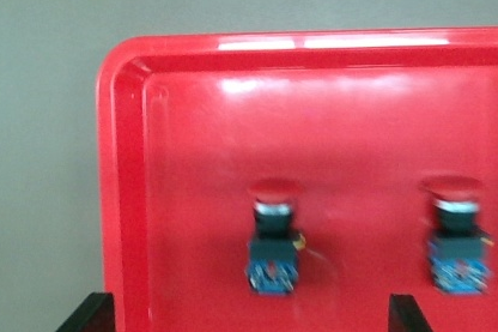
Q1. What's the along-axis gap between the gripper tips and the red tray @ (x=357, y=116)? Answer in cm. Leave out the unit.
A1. 18.4

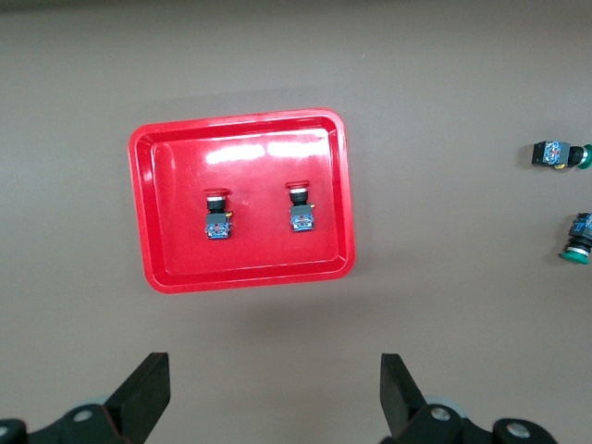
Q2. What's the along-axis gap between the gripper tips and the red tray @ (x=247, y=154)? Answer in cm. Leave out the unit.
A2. 41.9

